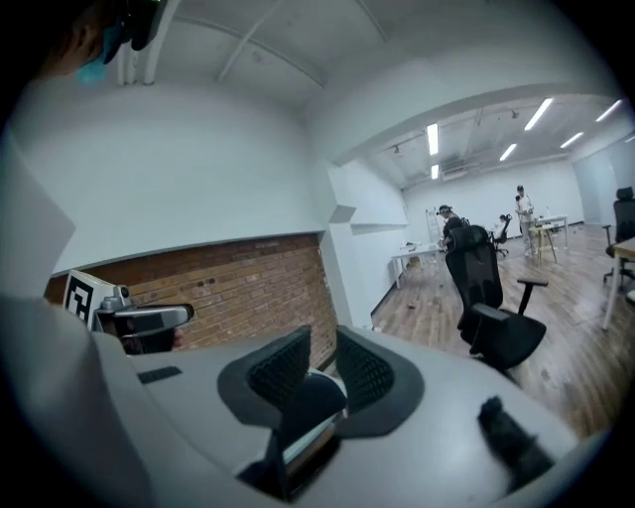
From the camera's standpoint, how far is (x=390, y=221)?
11.759 ft

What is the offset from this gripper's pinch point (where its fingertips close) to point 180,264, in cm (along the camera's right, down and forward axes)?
(-85.1, 1.7, 61.8)

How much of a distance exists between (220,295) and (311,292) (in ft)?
2.759

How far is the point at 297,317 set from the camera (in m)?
1.303

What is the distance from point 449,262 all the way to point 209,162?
1.834 metres

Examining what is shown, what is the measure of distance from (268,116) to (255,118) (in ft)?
0.681

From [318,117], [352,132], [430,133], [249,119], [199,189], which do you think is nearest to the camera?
[199,189]

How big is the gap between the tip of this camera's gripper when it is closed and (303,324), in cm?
139.2

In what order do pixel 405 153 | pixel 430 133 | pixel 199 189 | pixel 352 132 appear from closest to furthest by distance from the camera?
pixel 199 189 < pixel 352 132 < pixel 430 133 < pixel 405 153

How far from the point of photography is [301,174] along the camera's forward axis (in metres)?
1.455

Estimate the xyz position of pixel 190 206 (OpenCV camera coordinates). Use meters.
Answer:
(-0.769, -0.276, 0.715)

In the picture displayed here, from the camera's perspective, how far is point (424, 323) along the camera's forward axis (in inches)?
65.29

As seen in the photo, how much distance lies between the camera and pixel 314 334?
55.44 inches

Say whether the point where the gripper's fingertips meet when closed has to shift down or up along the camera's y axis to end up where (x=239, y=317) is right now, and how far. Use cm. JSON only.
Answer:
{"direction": "down", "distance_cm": 40.9}

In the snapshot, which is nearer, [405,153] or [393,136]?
[393,136]

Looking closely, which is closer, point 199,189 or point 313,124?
point 199,189

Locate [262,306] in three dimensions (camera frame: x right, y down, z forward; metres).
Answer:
(-0.446, 0.414, 1.092)

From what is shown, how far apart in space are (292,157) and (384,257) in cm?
275.3

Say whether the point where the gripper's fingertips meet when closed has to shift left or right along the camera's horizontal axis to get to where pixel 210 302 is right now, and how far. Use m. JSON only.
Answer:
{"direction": "left", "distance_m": 0.701}

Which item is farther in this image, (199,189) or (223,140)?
(223,140)

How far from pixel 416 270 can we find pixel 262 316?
15.404 ft

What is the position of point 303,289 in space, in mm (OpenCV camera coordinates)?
(-159, 349, 1416)

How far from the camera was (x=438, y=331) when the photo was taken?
139.3 cm

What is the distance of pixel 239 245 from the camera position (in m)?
1.040

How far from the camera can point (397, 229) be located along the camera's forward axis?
4585mm

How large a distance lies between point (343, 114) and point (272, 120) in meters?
0.778

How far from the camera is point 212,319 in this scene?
0.811 m
